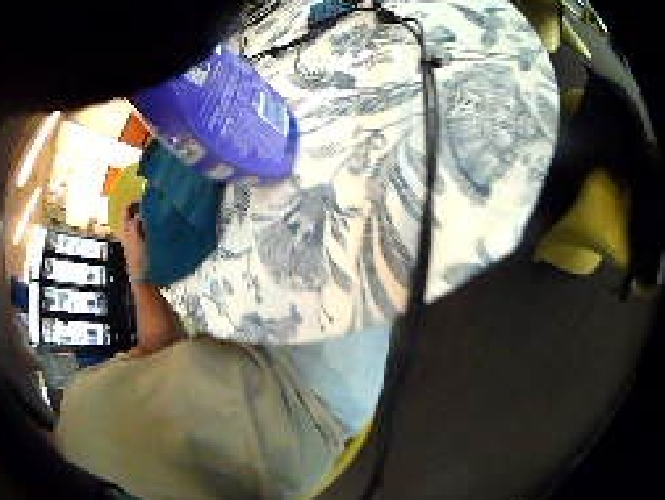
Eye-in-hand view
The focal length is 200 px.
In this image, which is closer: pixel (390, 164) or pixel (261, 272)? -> Pixel (390, 164)
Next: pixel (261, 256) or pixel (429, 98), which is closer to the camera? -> Pixel (429, 98)
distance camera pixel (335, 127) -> 14.6 cm
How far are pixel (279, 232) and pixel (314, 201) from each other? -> 4.0 cm
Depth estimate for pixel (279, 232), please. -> 16.3 cm
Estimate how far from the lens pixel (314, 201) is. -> 15.1 cm
